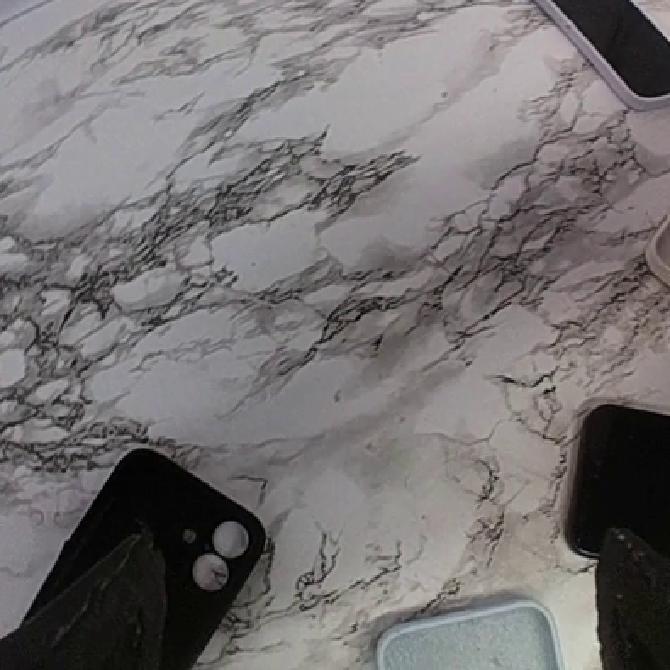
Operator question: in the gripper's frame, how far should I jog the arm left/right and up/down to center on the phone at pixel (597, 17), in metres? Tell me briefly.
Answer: You'd move 0.164 m to the right and 0.104 m up.
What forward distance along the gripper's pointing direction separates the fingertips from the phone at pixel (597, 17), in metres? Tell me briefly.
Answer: Roughly 0.357 m.
